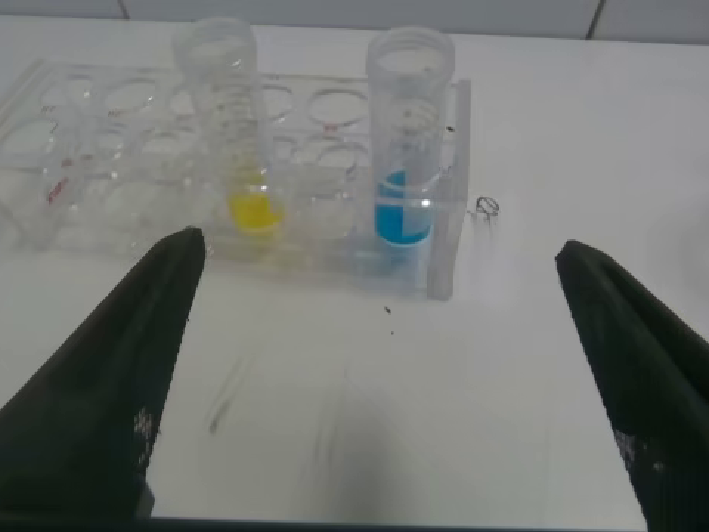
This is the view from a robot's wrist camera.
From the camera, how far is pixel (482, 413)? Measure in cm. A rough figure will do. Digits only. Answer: 21
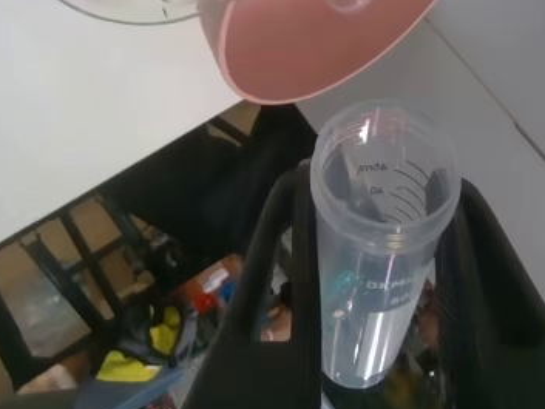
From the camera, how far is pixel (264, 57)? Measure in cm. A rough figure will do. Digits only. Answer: 28
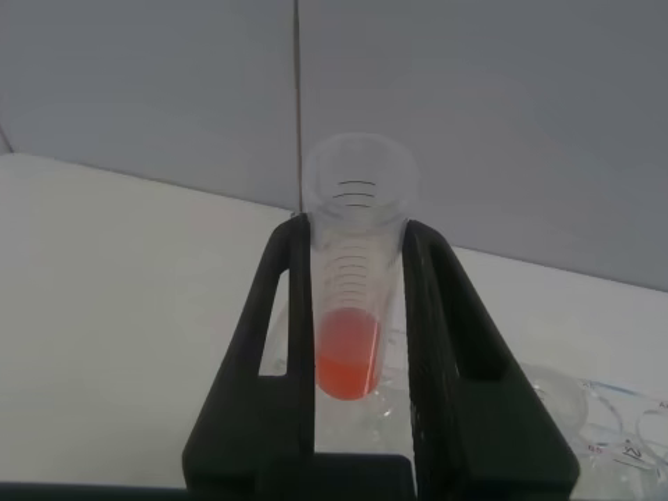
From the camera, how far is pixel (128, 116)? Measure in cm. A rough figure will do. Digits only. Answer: 47
